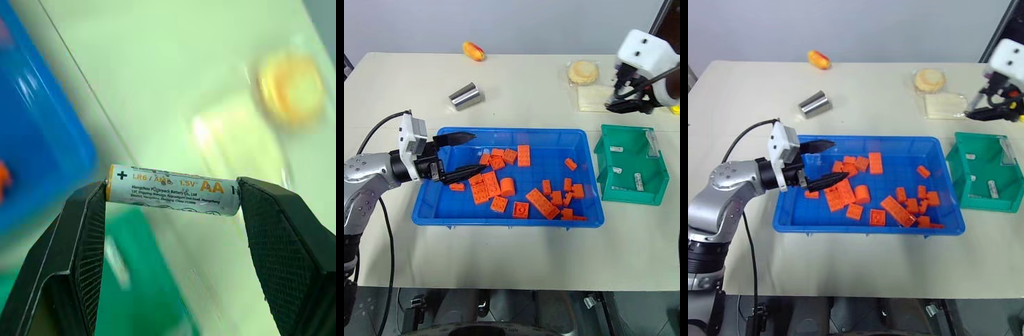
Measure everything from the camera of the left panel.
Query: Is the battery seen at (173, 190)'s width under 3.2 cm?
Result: yes
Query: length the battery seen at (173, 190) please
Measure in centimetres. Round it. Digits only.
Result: 5
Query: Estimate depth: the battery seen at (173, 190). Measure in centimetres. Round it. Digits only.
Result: 10
